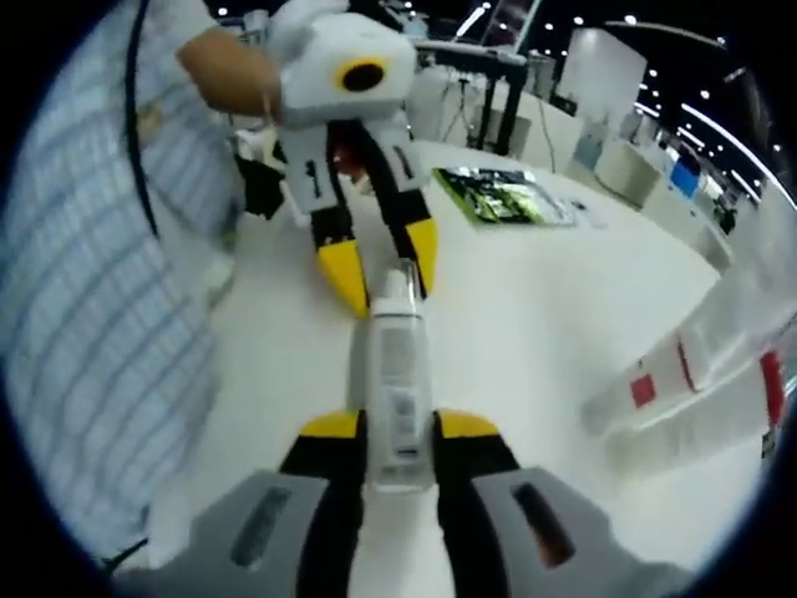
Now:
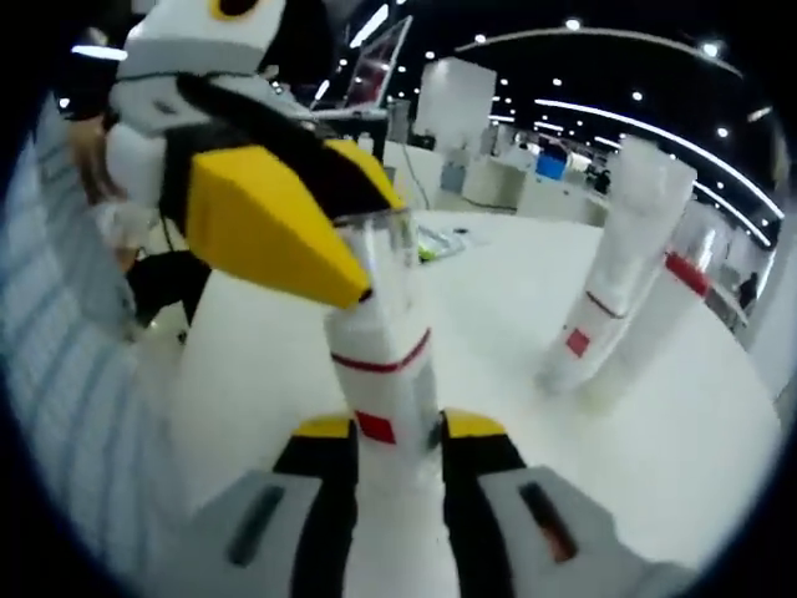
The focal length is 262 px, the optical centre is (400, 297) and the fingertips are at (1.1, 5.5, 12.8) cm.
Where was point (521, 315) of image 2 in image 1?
[605, 325]
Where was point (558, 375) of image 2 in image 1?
[607, 415]
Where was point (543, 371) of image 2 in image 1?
[594, 402]
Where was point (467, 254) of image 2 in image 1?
[577, 233]
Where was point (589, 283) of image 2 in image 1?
[685, 330]
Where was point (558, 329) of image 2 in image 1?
[632, 361]
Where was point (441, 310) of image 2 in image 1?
[527, 284]
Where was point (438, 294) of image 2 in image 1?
[532, 268]
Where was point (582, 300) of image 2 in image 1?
[670, 345]
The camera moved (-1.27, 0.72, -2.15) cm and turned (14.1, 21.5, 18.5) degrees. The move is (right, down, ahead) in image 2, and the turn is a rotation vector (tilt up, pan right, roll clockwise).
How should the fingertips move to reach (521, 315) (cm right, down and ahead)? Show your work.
Match in image 1: (605, 325)
Lens distortion: too large to triangulate
Estimated depth ≈ 24.6 cm
Right of the camera ≈ 12.3 cm
Down from the camera ≈ 1.9 cm
Offset = (right, down, depth) − fingertips = (12.3, 1.9, 24.6) − (1.1, 5.5, 12.8) = (11.2, -3.6, 11.8) cm
Between the fingers? no
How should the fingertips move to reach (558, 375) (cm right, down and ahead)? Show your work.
Match in image 1: (607, 415)
Lens distortion: too large to triangulate
Estimated depth ≈ 15.4 cm
Right of the camera ≈ 11.1 cm
Down from the camera ≈ 5.5 cm
Offset = (right, down, depth) − fingertips = (11.1, 5.5, 15.4) − (1.1, 5.5, 12.8) = (10.0, 0.0, 2.6) cm
Between the fingers? no
